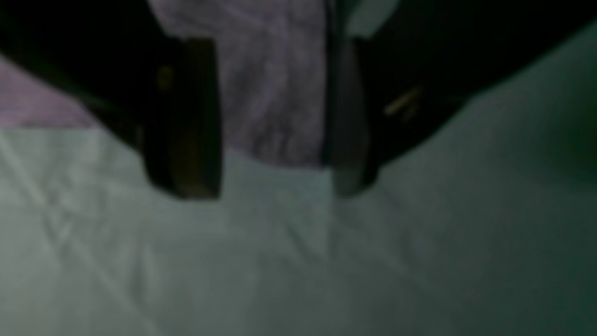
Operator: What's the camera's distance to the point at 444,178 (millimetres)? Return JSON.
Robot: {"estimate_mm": 149}
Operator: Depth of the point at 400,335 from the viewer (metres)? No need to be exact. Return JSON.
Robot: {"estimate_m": 0.16}
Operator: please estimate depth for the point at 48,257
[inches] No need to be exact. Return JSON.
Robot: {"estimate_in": 9}
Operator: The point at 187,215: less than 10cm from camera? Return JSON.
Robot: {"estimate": false}
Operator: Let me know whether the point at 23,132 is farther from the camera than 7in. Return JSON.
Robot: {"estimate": true}
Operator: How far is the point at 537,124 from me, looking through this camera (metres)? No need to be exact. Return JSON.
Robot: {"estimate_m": 0.14}
